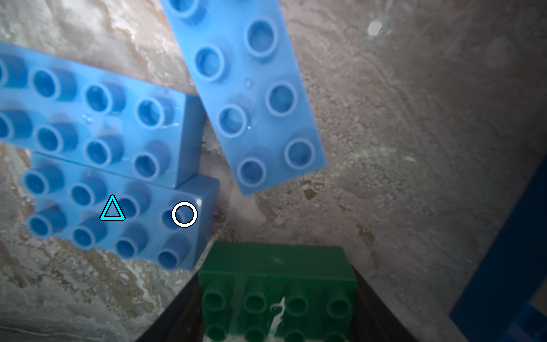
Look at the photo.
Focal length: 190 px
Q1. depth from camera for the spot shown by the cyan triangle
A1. 2.8 inches.

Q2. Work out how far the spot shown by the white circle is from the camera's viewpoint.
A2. 2.6 inches.

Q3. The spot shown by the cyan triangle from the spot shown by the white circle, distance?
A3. 1.2 inches.

